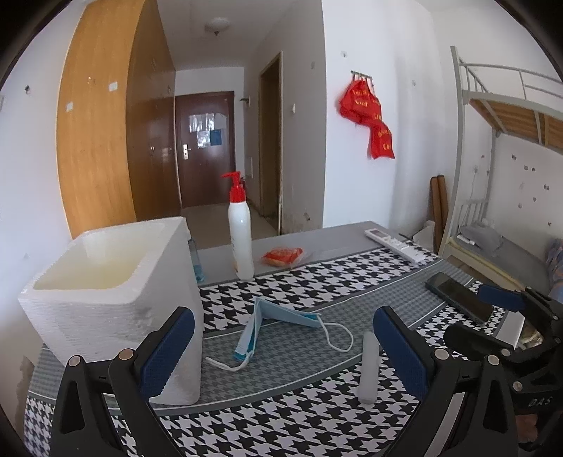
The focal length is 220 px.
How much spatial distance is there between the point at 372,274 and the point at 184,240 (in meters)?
0.359

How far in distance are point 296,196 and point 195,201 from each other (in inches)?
95.09

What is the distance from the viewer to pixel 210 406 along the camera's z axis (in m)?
0.182

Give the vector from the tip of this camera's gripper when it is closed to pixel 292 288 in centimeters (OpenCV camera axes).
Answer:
(1.7, 4.5, 25.7)

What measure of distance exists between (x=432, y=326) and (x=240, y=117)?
3.928 meters

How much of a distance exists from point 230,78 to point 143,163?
2.743m

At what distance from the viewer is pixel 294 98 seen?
1558 mm

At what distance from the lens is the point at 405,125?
1442 millimetres

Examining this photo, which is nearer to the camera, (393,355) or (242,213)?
(393,355)

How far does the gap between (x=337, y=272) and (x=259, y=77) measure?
2.866m

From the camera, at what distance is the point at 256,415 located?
178 mm

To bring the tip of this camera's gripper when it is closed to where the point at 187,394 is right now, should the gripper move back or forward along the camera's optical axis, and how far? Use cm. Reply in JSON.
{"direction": "forward", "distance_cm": 3.6}

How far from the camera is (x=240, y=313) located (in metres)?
0.330

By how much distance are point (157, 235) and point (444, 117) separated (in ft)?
8.844

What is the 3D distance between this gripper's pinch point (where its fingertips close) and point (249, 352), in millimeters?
145

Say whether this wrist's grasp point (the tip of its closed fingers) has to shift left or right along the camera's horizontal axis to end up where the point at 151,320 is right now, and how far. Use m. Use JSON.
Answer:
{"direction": "left", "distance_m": 0.094}

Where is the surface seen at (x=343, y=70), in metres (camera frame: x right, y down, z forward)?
(0.416, -1.207, 1.097)

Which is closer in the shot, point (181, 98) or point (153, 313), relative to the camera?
point (153, 313)

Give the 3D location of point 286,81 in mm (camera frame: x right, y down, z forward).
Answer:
(29, -1526, 1610)

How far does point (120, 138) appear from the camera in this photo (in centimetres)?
91.3

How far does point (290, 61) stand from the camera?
1435 millimetres

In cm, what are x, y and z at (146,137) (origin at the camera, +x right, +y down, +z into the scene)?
(-114.1, -89.5, 137.7)

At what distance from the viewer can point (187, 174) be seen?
3353mm

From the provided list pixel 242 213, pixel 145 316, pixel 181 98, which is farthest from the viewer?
pixel 181 98

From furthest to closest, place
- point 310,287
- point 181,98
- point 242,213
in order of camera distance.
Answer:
point 181,98
point 310,287
point 242,213

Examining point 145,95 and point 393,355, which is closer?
point 393,355

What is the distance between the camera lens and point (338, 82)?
44.51 inches
